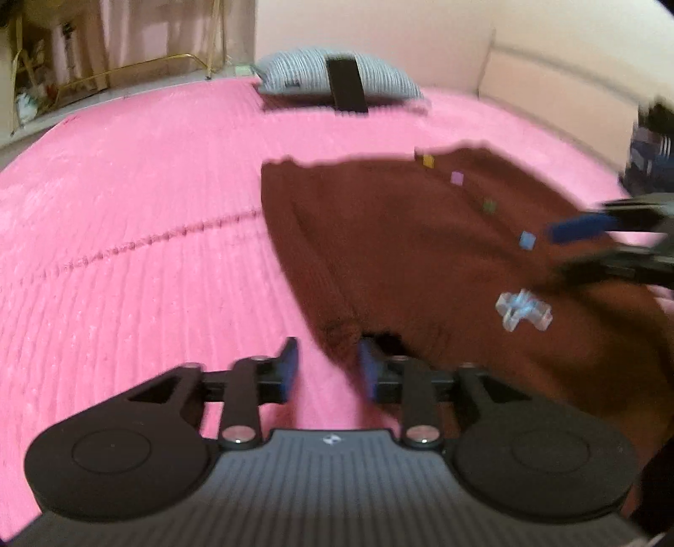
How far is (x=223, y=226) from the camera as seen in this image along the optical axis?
0.962ft

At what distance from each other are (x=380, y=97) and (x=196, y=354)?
0.730 meters

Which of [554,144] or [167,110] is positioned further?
[554,144]

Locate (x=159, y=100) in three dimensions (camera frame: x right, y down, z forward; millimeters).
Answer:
(-553, -538, 794)

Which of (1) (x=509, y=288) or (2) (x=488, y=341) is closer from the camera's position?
(2) (x=488, y=341)

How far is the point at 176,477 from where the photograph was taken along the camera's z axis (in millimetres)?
43

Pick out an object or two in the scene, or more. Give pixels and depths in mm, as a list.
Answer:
- grey striped pillow [303,71]: 618 mm
- pink ribbed bedspread [147,232]: 278 mm
- brown garment [421,252]: 267 mm

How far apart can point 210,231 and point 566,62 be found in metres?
1.622

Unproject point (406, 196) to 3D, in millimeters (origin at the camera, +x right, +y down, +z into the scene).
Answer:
(80, -78, 329)

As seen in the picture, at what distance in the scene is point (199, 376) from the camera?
0.088 metres

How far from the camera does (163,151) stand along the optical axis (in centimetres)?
44.3

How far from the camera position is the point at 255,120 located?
57.4 centimetres

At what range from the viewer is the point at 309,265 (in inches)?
9.43

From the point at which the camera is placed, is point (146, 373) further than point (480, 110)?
No

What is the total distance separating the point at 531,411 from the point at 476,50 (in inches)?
74.06

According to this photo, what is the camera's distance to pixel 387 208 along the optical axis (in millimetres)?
314

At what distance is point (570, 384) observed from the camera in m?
0.164

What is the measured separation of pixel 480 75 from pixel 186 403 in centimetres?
193.7
